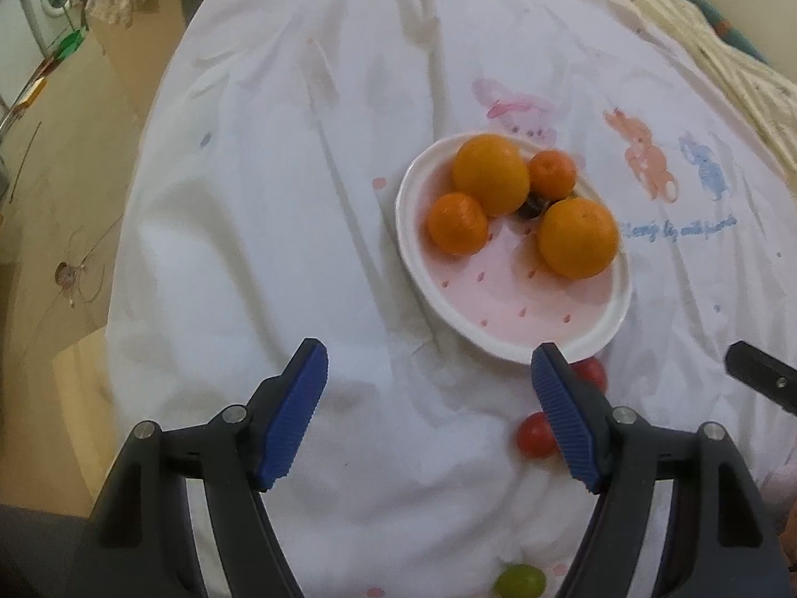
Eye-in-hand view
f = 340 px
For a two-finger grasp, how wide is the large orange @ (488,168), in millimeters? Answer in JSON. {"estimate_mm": 60}
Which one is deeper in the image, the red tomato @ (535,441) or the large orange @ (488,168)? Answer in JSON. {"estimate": "large orange"}
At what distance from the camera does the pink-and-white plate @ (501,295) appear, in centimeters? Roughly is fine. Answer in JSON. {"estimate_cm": 24}
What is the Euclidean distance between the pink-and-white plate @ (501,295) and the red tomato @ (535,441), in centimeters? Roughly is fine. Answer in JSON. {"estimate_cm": 10}
